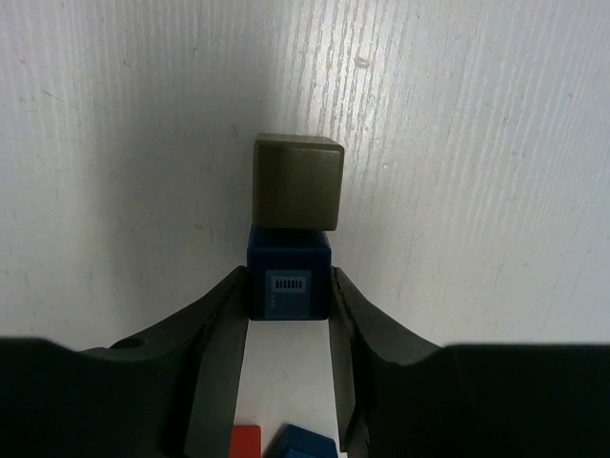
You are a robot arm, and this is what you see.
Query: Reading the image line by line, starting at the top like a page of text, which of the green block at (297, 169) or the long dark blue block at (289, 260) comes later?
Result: the long dark blue block
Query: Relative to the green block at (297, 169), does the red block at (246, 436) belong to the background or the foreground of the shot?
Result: the background
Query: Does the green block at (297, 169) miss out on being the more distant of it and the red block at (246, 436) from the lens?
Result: yes
